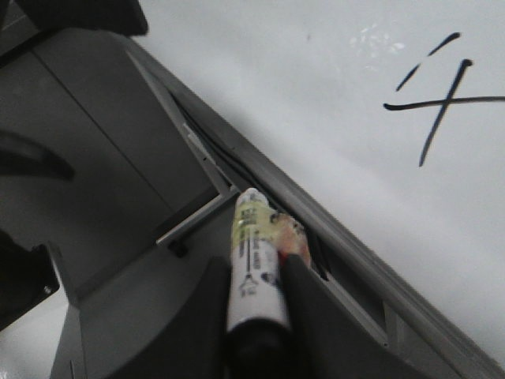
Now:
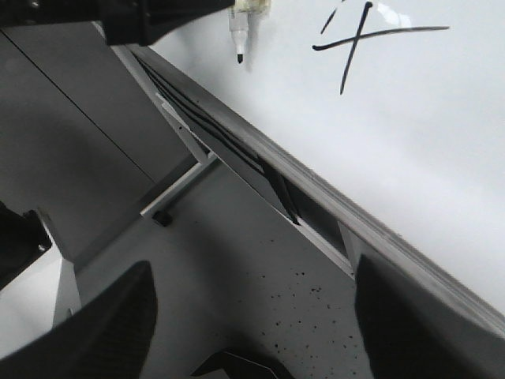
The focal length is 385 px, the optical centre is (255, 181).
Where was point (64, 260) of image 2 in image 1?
[70, 306]
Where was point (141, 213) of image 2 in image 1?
[157, 242]
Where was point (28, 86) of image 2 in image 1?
[56, 108]
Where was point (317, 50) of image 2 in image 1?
[390, 109]
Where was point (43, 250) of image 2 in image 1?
[48, 293]
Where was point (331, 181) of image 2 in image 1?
[397, 270]
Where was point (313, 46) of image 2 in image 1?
[385, 105]
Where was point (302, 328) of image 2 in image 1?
out of view
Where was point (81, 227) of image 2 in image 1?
[94, 252]
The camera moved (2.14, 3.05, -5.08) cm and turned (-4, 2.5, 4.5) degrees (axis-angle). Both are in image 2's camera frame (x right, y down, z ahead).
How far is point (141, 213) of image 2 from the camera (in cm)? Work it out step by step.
Same point in image 1: (157, 242)
Lens distortion: small
With the camera's turn undone = (157, 242) rotated by (4, -2.5, -4.5) degrees = (144, 223)
Parallax in y = 223 - 213 = 10 px
Pixels from centre = 223 - 181 = 42 px
Depth = (focal length * move down - pixels from centre * move ahead) / parallax = (385 * 3.05 - 42 * (-5.08)) / 10 = (1174.25 - (-213.36)) / 10 = 1387.61 / 10 = 138.8 cm
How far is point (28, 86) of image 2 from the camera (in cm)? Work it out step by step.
Same point in image 1: (56, 108)
Lens distortion: small
With the camera's turn undone = (56, 108) rotated by (4, -2.5, -4.5) degrees = (25, 95)
Parallax in y = 95 - 86 = 9 px, too small to triangulate
Depth by eye: about 90.3 cm
